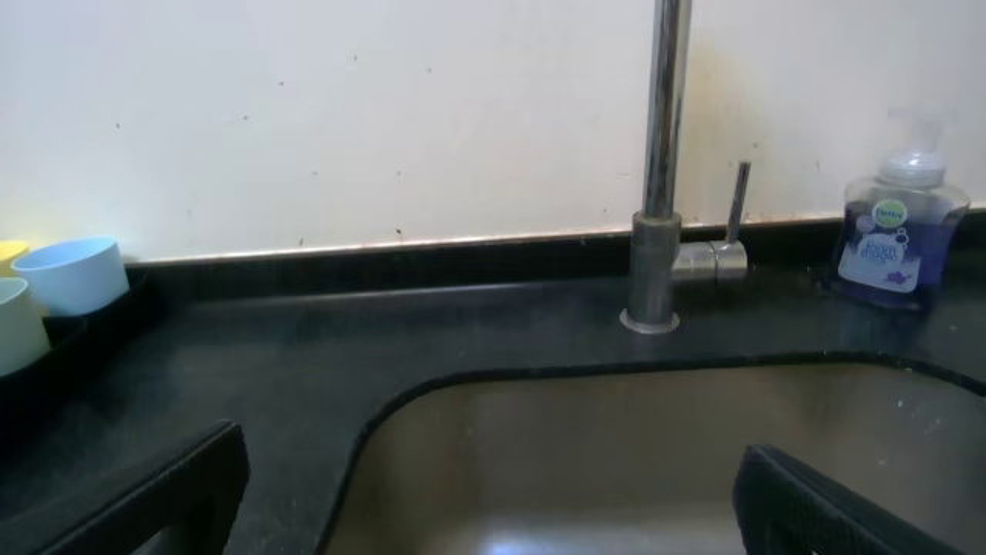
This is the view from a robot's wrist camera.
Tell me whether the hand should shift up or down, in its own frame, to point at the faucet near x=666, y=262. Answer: It's down.
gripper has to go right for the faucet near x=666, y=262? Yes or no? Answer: Yes.
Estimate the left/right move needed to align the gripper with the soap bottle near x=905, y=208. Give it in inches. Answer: About 12.5 in to the right, I think.
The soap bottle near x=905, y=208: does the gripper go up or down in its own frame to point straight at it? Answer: Go down.
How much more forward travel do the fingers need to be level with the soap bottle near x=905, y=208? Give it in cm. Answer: 30.7 cm more.
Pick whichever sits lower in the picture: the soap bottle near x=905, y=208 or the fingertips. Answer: The fingertips are lower in the picture.
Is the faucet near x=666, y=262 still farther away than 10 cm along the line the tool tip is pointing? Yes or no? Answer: Yes.
